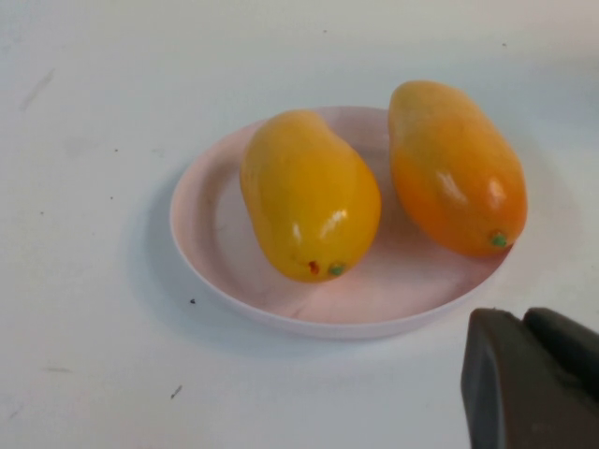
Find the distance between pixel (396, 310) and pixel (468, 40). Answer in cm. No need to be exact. roughly 30cm
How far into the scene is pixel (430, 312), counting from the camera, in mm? roughly 243mm
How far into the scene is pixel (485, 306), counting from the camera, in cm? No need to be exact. roughly 27cm
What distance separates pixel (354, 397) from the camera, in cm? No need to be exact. roughly 23cm
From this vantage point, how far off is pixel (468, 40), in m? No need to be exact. roughly 0.47m
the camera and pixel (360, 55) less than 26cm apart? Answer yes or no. no
